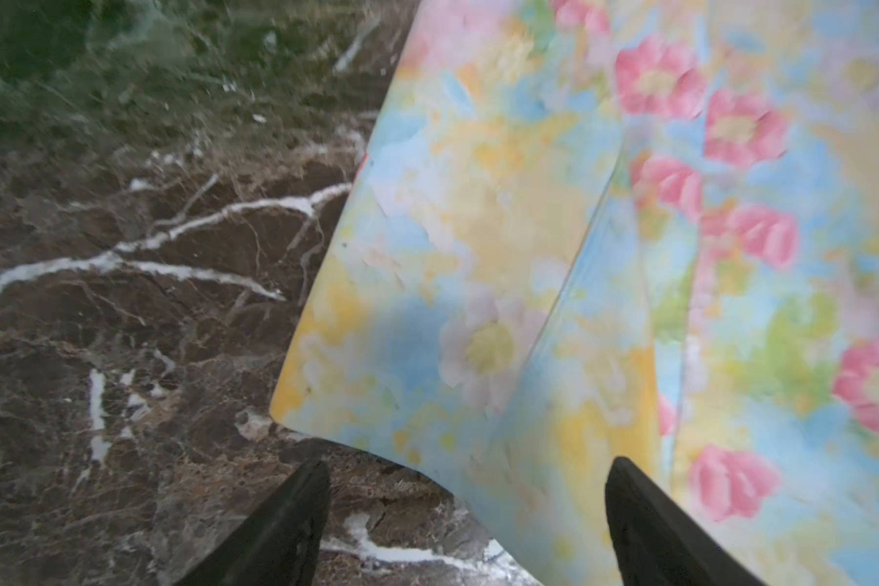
1. Say whether the cloth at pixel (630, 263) is less than 30cm from the pincer tips.
A: Yes
B: No
A
